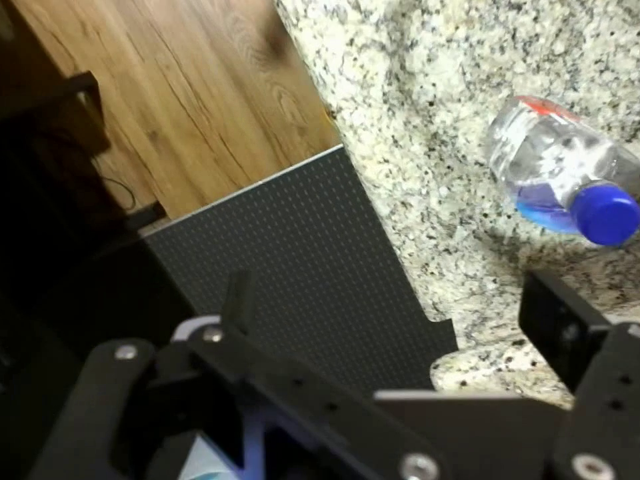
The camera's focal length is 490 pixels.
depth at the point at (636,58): 39.5 centimetres
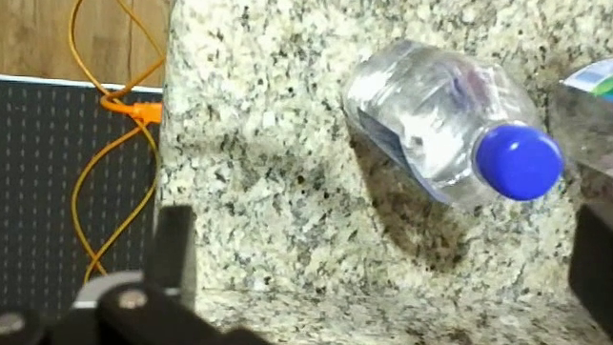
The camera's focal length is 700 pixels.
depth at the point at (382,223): 48.9 centimetres
